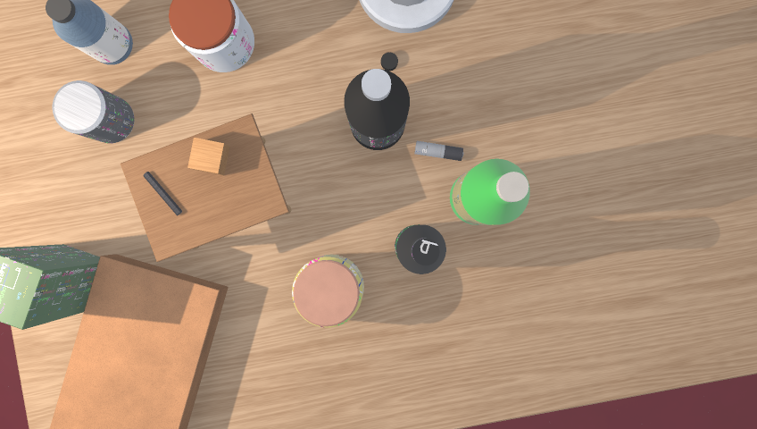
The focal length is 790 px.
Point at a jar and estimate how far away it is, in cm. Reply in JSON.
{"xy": [212, 32], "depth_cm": 95.0}
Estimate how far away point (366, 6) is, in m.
1.060
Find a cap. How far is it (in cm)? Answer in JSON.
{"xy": [389, 61], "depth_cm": 107.7}
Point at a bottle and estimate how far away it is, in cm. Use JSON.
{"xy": [90, 29], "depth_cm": 95.9}
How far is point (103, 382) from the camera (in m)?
1.023
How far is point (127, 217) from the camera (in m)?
1.089
